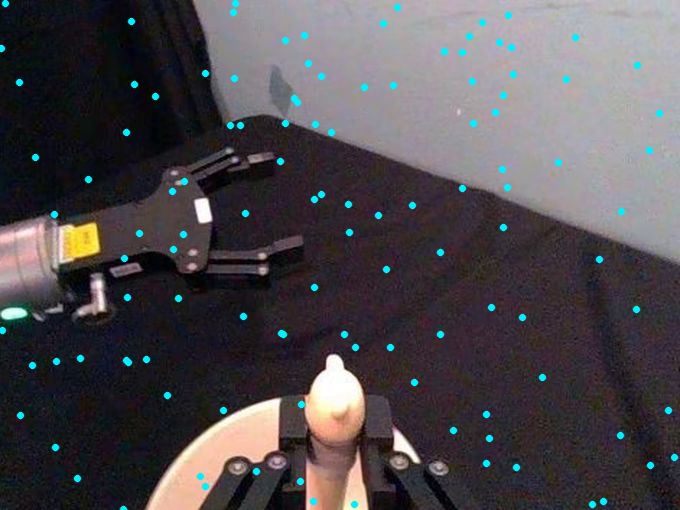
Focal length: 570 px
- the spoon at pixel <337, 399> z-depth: 0.144 meters
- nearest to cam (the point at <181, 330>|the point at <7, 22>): The point at <181, 330>
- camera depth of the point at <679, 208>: 0.419 meters
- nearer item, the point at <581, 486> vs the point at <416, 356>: The point at <581, 486>
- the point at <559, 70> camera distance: 0.436 meters
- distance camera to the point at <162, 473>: 0.357 meters
